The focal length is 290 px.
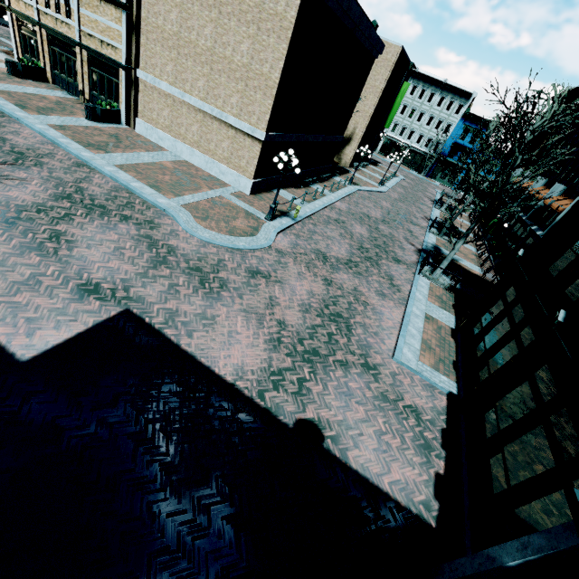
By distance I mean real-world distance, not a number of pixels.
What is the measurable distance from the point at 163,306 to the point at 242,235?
234 inches

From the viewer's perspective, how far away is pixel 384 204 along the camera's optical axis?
27359mm

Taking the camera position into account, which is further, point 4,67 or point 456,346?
point 4,67

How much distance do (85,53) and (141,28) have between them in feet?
17.6

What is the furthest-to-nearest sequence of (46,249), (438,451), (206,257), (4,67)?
(4,67), (206,257), (46,249), (438,451)

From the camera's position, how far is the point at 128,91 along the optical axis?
60.1 feet

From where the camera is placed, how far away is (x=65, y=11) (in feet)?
58.7

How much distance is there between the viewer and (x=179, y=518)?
5.11 metres

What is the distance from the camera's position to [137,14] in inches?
645

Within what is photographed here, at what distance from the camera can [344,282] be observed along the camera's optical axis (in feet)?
44.2

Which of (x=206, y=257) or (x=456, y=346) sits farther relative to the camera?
(x=456, y=346)

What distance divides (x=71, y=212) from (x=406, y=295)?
14852mm

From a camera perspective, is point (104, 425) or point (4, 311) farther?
point (4, 311)

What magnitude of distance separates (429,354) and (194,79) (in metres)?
18.4

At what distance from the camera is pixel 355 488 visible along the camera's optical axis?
653 centimetres

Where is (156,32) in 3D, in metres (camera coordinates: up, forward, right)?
(14.11, 15.88, -7.27)

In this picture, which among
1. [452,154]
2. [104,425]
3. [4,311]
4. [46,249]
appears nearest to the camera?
[104,425]

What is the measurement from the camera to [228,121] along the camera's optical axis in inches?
632

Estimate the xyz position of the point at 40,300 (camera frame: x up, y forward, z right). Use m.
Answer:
(-0.29, 7.45, -6.42)

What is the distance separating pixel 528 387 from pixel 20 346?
40.2 feet

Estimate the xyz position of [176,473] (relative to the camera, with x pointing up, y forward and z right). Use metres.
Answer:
(-3.56, 5.61, -2.18)

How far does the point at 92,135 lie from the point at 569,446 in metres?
23.0

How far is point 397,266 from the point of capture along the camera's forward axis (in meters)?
17.1
